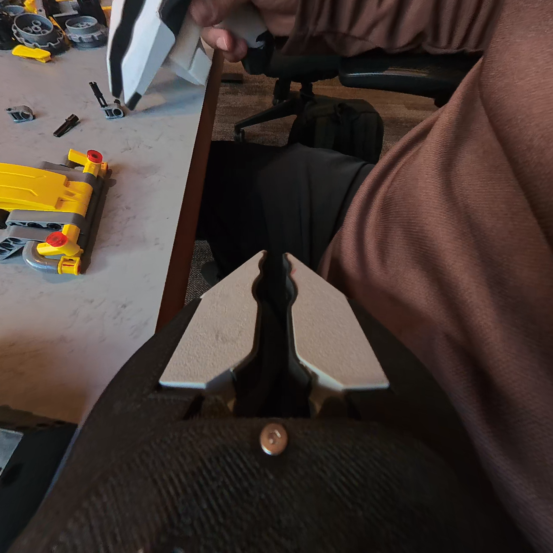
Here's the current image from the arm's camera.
Please compute the straight-line distance between the point at (266, 209) and the point at (430, 159). Use cm.

17.6 cm

Check whether the distance from the camera to the point at (430, 159) is below 9.9 cm. Yes or no?

No

Distance of the point at (499, 342) from the lens (cm)?

8.9 cm

Need the farther of the point at (399, 278) and the point at (15, 79) from the camera.

The point at (15, 79)

Find the distance between the point at (78, 450) and the camera. Use cm.

5.1 cm

Depth of the point at (235, 69) from the viewer (cm)?

153.9 cm

Please tell me the depth of the point at (266, 209) as seen from the camera. Use cm.

27.5 cm

